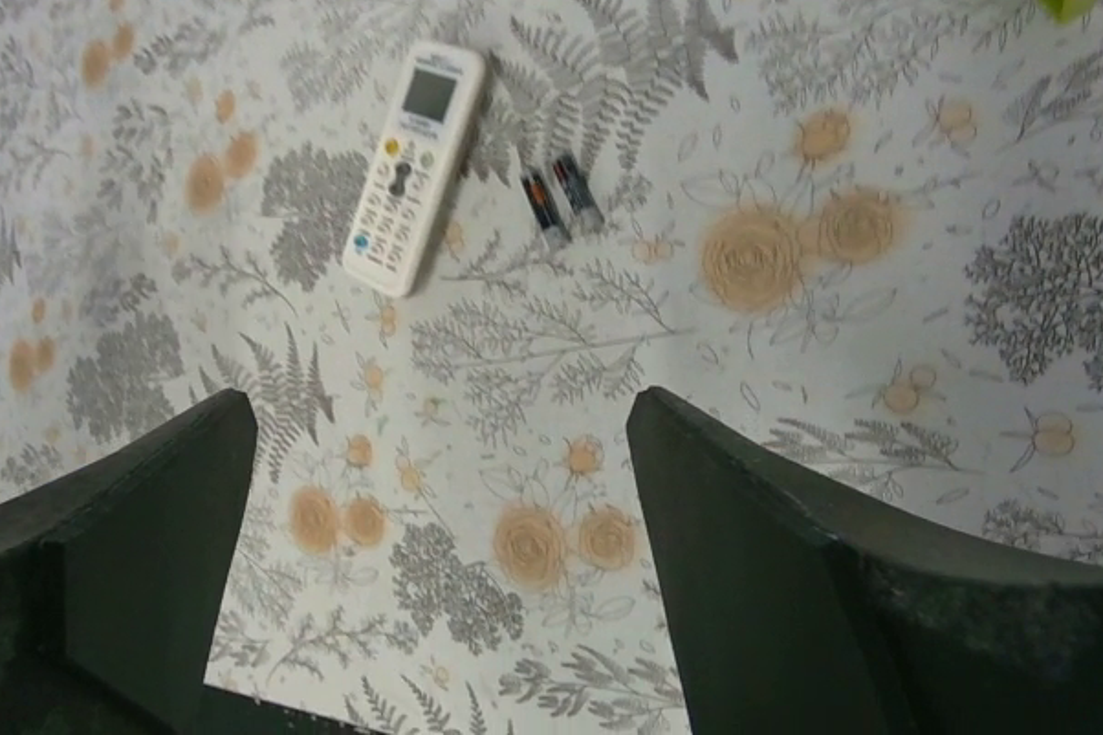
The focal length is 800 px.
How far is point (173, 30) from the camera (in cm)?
57.0
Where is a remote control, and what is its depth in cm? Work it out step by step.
Position in the image: (418, 149)
Opposite edges: (372, 285), (452, 45)
Span in pixels = sqrt((452 - 372)^2 + (285 - 45)^2) = 253 px
True span ≈ 12.9 cm
Depth = focal length * true span / span in pixels = 800 * 12.9 / 253 = 40.8 cm
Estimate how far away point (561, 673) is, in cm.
37.5
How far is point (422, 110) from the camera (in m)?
0.407
